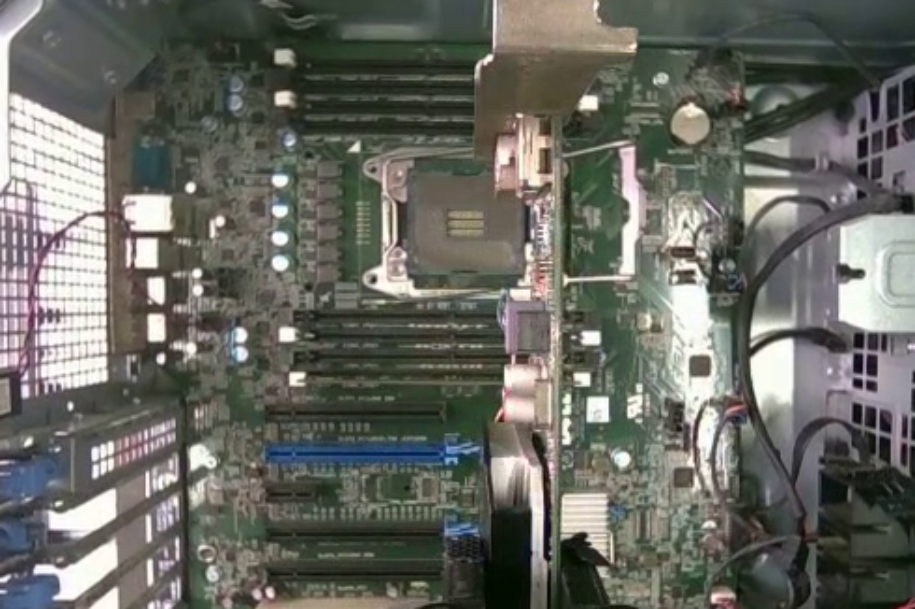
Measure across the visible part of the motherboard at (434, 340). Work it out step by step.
Actual span ≈ 29.2 cm
Edges: (147, 353), (729, 327)
Span in pixels = √((729 − 147)² + (353 − 327)²) = 583 px
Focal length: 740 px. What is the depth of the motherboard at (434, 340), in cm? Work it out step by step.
Depth = focal length × actual span ÷ span in pixels = 740 × 29.2 ÷ 583 = 37.1 cm
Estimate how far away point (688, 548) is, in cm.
38.2
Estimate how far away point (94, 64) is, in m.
0.289
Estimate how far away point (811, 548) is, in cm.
35.3
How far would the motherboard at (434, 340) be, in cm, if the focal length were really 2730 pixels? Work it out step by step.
Depth = focal length × actual span ÷ span in pixels = 2730 × 29.2 ÷ 583 = 136.7 cm
